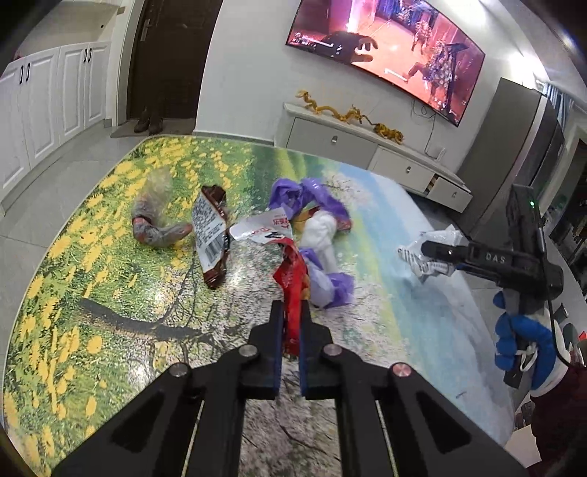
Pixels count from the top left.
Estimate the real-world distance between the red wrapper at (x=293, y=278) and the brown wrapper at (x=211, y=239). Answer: 10.0 cm
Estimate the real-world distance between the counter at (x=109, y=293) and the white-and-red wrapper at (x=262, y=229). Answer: 14.4 cm
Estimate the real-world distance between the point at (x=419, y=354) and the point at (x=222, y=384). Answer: 20.1 cm
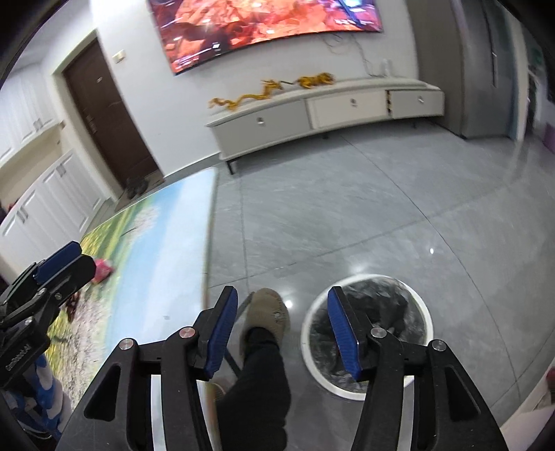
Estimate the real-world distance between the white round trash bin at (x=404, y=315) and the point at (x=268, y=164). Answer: 125.7 cm
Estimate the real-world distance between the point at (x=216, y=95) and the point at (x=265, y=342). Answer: 152.9 cm
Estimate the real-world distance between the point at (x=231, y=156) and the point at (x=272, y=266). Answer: 86.6 cm
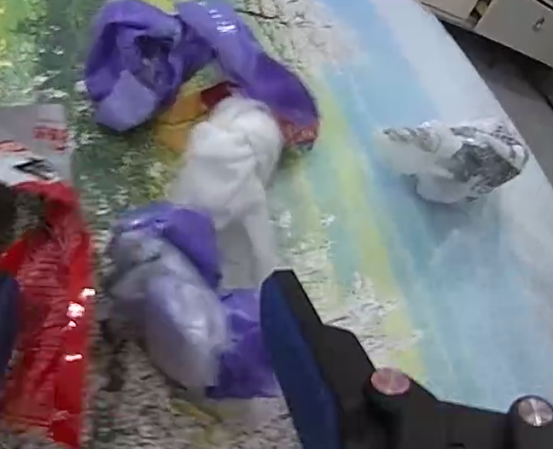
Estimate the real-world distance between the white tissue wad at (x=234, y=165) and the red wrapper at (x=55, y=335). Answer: 8.0 cm
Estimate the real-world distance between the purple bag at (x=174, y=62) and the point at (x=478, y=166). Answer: 14.1 cm
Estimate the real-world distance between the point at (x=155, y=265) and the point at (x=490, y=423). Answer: 9.3 cm
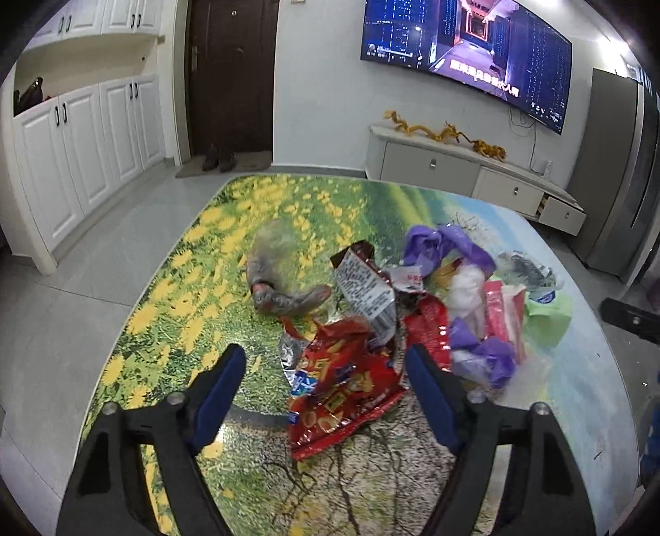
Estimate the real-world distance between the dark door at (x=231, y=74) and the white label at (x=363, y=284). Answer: 230.7 cm
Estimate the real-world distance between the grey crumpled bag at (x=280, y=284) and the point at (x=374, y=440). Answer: 13.8 cm
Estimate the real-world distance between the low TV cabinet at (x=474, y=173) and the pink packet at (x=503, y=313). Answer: 137.8 cm
